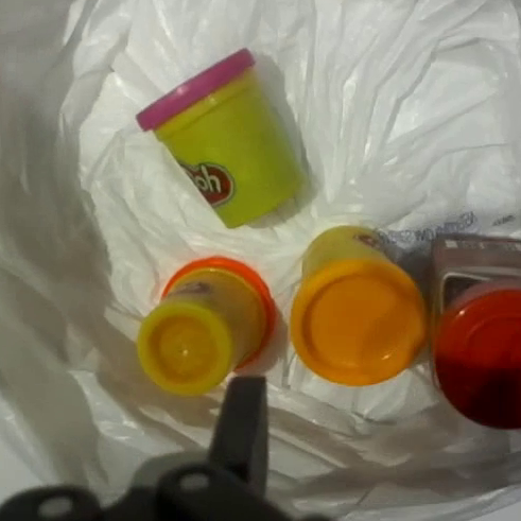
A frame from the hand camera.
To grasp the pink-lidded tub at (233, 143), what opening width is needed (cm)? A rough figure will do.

My estimate is 4 centimetres.

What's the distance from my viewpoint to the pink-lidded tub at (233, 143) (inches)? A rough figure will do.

About 11 inches from the camera.

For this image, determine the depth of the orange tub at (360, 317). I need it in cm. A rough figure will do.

Maybe 28 centimetres.

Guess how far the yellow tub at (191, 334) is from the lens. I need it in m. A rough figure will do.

Approximately 0.29 metres.

